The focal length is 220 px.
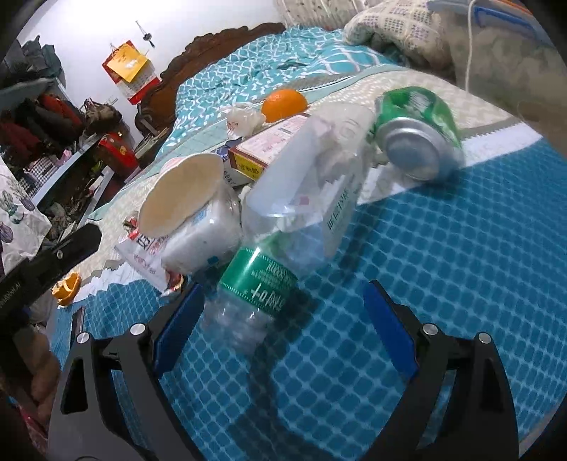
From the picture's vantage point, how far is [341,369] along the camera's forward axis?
0.104m

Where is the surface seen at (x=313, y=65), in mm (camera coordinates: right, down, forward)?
(103, -568, 606)

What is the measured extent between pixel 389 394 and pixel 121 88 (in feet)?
8.450

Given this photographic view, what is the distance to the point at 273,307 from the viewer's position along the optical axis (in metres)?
0.113

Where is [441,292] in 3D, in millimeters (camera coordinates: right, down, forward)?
(96, 39, 104)

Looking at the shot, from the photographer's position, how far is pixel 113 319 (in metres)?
0.209

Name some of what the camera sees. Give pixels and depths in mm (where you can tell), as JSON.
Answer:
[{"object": "green label", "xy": [257, 280], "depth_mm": 111}, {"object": "green can", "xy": [418, 131], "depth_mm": 120}, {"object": "orange peel", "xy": [65, 287]}, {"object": "paper cup", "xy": [180, 193], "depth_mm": 160}, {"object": "clear cup", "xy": [312, 170]}, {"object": "small carton", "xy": [269, 145], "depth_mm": 196}]

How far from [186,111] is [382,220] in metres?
1.184

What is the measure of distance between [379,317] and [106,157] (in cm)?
220.7

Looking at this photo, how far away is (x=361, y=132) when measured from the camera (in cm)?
13.9

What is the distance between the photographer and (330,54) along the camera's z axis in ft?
1.872

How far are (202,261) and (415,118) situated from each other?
0.193 metres

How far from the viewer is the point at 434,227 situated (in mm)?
130

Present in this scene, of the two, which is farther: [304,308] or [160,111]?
[160,111]

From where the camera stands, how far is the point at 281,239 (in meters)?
0.115

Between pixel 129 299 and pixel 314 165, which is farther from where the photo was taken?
pixel 129 299

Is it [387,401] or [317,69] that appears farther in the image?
[317,69]

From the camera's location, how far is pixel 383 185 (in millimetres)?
173
